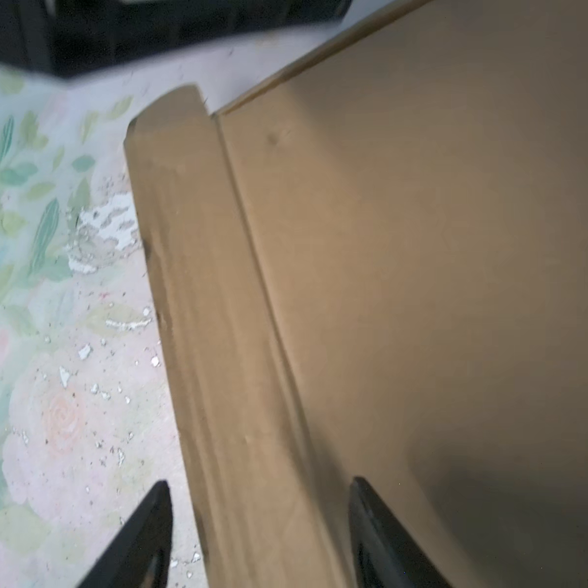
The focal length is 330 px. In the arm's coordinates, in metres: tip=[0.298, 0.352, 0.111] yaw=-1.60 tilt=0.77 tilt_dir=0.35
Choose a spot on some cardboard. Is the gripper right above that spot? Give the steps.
Cardboard: at (431, 235)
Spot straight below the gripper: (286, 468)
Gap right in the image ~ 0.062 m
Gap up in the image ~ 0.083 m
Image right, in the arm's axes = (cos(yaw), sin(yaw)) = (cos(-1.60), sin(-1.60)) = (-0.029, -1.000)
Image up, in the arm's axes = (-sin(yaw), cos(yaw)) = (1.000, -0.029)
Move = gap right * image right + gap up * image up = 0.062 * (-0.029, -1.000) + 0.083 * (1.000, -0.029) = (0.081, -0.064) m
Target = tip + move = (0.298, 0.352) + (0.081, -0.064) = (0.379, 0.288) m
Distance to move = sqrt(0.081**2 + (-0.064)**2) = 0.103 m
Lined up (within 0.02 m)? 0.103 >= 0.02, so no
